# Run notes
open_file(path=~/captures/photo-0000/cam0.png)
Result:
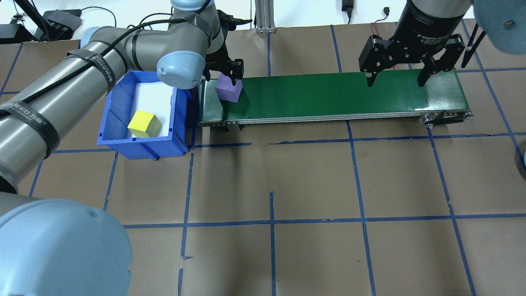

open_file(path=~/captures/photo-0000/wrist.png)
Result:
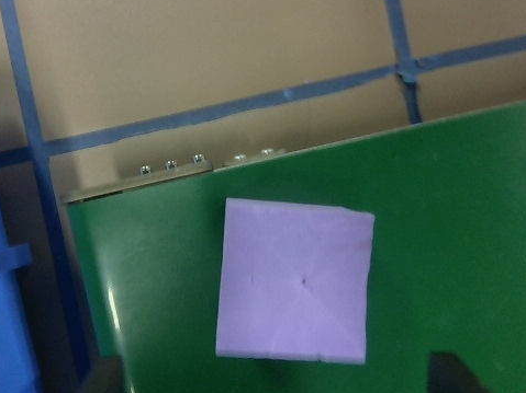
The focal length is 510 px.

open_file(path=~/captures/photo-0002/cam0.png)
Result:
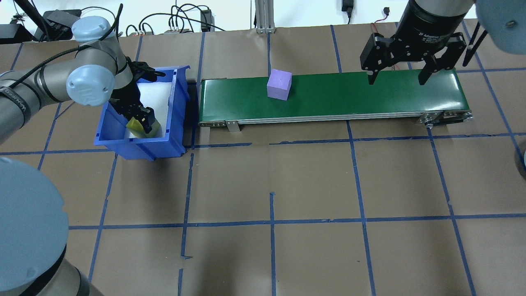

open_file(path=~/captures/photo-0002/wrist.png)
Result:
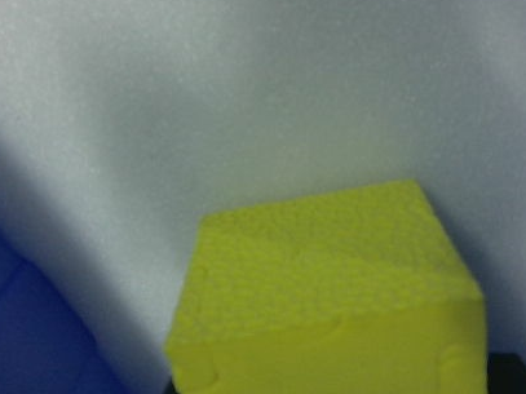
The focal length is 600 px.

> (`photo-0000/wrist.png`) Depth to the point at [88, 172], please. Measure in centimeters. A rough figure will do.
32 cm
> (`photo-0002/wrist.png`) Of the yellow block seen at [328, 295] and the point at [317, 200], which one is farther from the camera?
the point at [317, 200]
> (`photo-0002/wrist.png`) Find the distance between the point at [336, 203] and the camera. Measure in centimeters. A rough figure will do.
15 cm
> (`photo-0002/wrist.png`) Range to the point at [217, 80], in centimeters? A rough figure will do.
15 cm
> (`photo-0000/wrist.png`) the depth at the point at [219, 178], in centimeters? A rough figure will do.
26 cm
